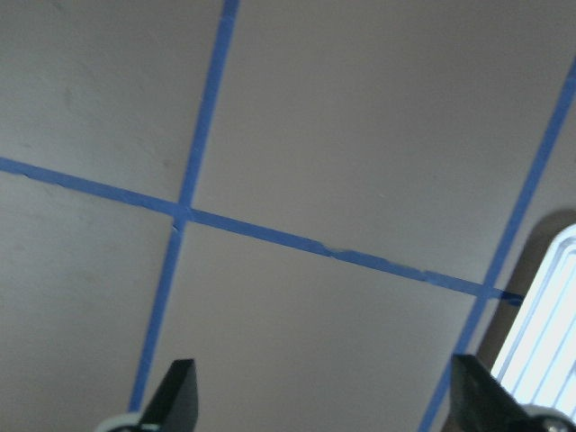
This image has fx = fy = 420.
The distance from the camera to the surface at x=499, y=109 is 29cm.
The surface at x=144, y=54 has a depth from the camera of 28cm.
Measured from the camera, the surface at x=45, y=280 is 32cm away.
The distance from the camera to the surface at x=488, y=29 is 28cm.
The photo places the surface at x=253, y=271 at a depth of 32cm.
The surface at x=126, y=195 lies at roughly 30cm from the camera.
Along the camera's viewing axis, the surface at x=186, y=36 is 28cm out.
The actual distance between the surface at x=488, y=29 and the surface at x=253, y=271 is close to 23cm.
